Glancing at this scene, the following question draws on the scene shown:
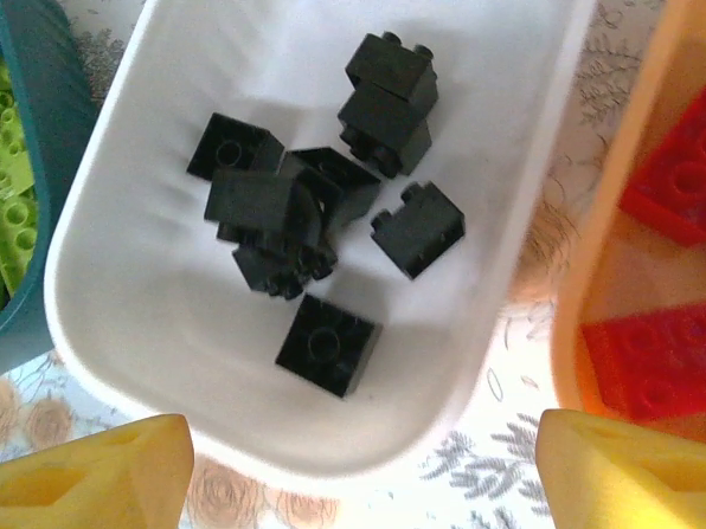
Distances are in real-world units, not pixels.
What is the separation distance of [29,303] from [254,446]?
0.106 m

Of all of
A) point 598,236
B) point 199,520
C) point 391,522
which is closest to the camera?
point 598,236

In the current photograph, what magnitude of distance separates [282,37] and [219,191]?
4.70 inches

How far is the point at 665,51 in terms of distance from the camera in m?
0.130

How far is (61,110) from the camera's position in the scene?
213 millimetres

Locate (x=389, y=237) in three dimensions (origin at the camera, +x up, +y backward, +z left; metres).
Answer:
(0.010, -0.176, -0.014)

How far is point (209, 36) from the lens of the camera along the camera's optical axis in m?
0.208

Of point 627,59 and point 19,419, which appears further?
point 19,419

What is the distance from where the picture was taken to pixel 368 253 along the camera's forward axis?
8.23 inches

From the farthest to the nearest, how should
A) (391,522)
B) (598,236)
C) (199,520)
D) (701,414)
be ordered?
(199,520), (391,522), (701,414), (598,236)

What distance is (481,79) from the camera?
0.207 metres

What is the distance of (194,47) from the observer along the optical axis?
20.3 cm

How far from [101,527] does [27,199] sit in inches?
9.09

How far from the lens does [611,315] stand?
17.8 cm

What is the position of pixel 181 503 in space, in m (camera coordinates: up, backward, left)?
(-0.047, -0.091, 0.034)

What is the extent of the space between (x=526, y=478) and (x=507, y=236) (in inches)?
4.20

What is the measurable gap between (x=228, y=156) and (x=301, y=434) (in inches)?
4.93

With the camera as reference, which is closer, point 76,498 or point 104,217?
point 76,498

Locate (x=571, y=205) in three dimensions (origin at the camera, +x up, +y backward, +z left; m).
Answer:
(0.025, -0.192, -0.092)

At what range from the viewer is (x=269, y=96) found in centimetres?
23.4

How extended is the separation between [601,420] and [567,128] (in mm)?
152

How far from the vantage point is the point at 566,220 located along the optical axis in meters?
0.191
